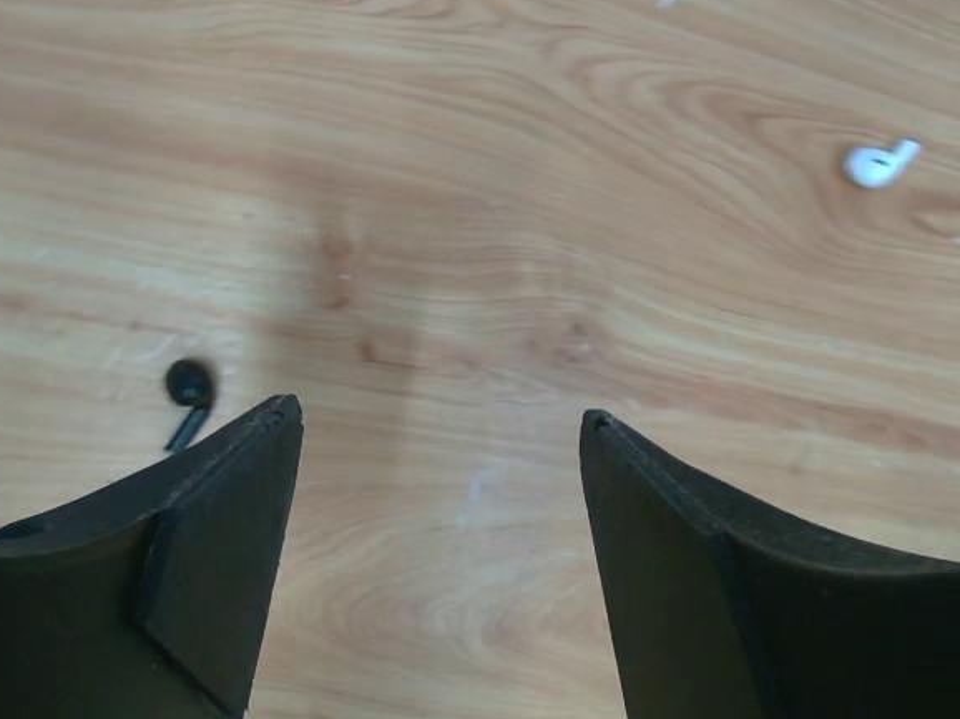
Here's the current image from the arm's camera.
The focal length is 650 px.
<question>Suppose a robot drags the black earbud at (190, 382) a little to the left. Relative to the image, is that away from the centre or toward the centre?</question>
<answer>away from the centre</answer>
<question>Which direction in the picture, right or left, would the white earbud at (872, 168) travel if it were pushed directly toward the gripper?</question>
<answer>left</answer>
<question>Would pushing the white earbud at (872, 168) to the left, as seen from the camera, move it toward the black earbud at (190, 382)?</question>
<answer>yes</answer>
<question>A scan reads the image's pixels row by row starting from the bottom. Which does it reach first, the white earbud at (872, 168) or the black earbud at (190, 382)?</question>
<answer>the black earbud</answer>
